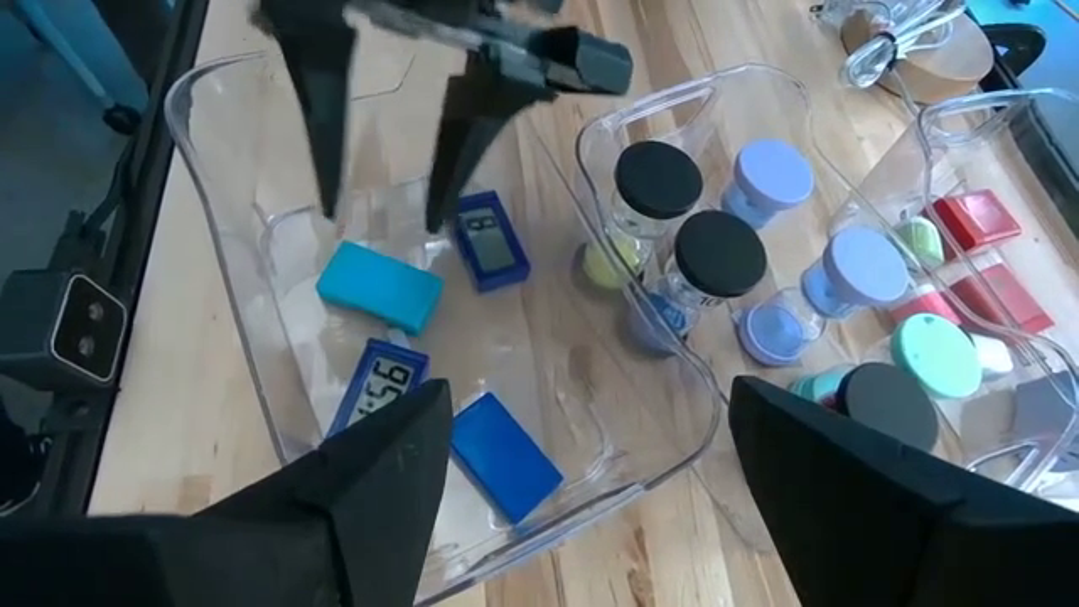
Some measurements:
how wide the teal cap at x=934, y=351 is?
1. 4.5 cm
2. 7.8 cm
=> 1
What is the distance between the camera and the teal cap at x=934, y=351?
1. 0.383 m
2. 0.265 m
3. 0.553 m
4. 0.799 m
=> 2
